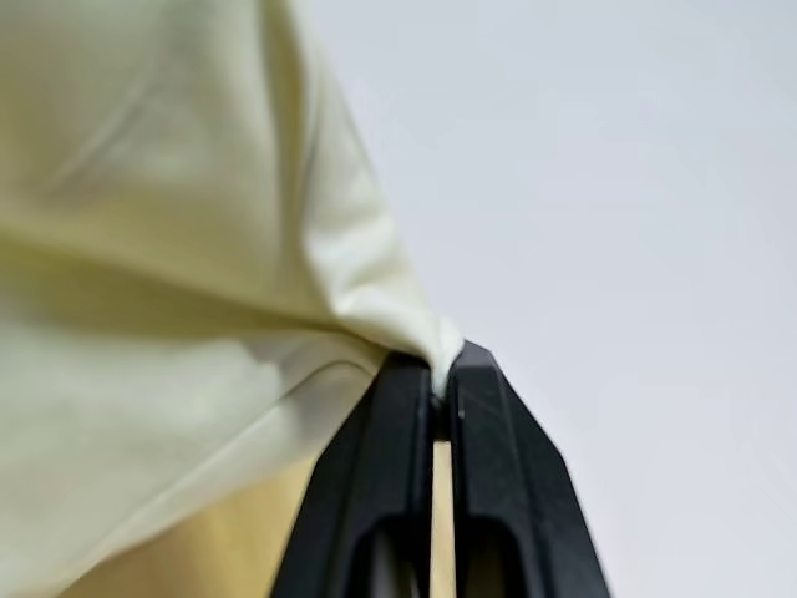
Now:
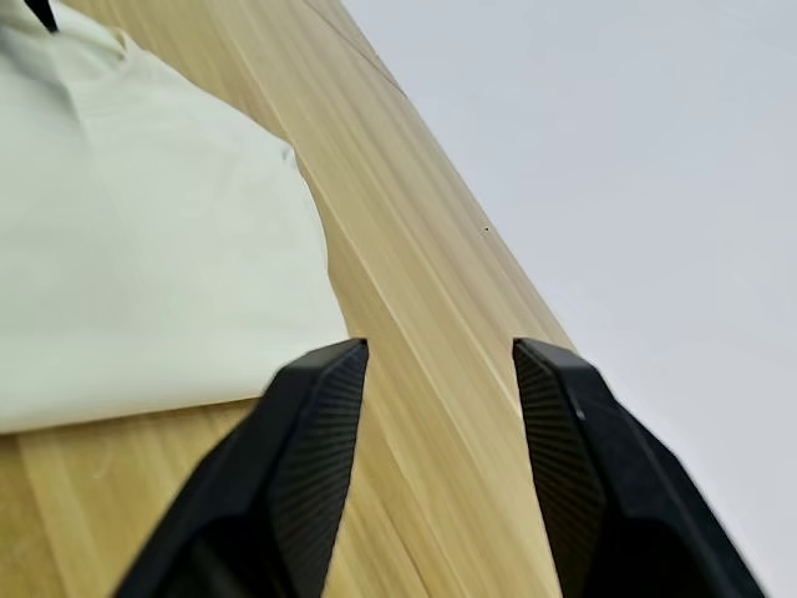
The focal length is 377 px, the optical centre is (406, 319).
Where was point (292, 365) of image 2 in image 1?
on the gripper
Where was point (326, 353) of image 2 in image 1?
on the gripper
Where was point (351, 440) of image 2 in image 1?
on the gripper
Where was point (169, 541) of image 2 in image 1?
on the gripper
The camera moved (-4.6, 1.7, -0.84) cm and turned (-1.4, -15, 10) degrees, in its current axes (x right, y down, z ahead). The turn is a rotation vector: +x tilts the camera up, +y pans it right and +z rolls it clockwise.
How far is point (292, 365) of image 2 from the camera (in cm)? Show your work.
Same point in image 1: it moves with the camera, so can't triangulate
Depth ≈ 7.5 cm
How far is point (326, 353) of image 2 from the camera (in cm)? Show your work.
Same point in image 1: it moves with the camera, so can't triangulate
Depth ≈ 8.2 cm
